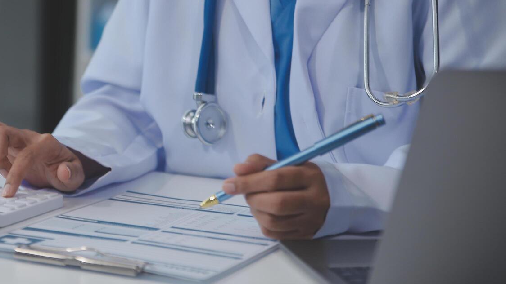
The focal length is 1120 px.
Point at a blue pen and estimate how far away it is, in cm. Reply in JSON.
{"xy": [315, 150], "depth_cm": 79.9}
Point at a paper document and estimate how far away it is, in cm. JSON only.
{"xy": [152, 234], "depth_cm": 82.6}
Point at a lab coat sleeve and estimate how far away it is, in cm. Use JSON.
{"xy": [118, 90], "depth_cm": 116.3}
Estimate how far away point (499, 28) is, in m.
1.001
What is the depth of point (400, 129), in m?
1.025
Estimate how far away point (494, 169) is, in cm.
67.0
